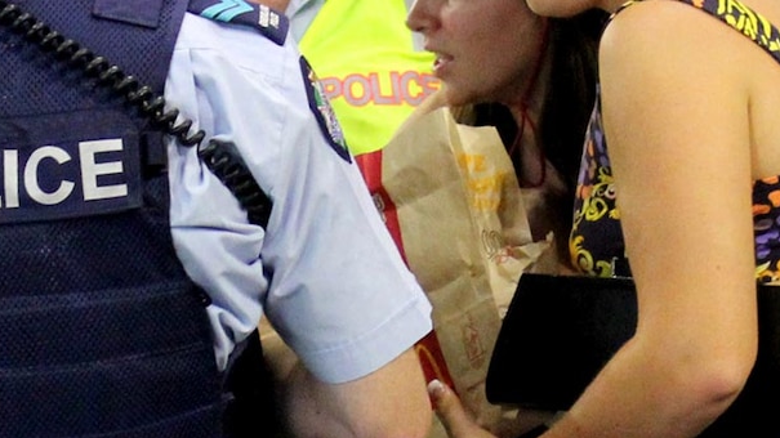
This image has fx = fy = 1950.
Query: Pick the nearer of the shirt sleeve at (308, 218) and the brown paper bag. Tell me briefly.
Result: the shirt sleeve
Query: What is the Euclidean distance between the brown paper bag at (454, 255) and the shirt sleeve at (308, 218), in meters? No need to be exact. Tell me briefly.
Result: Estimated: 0.3 m.
Query: How far does the shirt sleeve at (308, 218) extend at its longest, in meters? No need to be exact. Tell me briefly.
Result: Around 0.3 m, longest side.
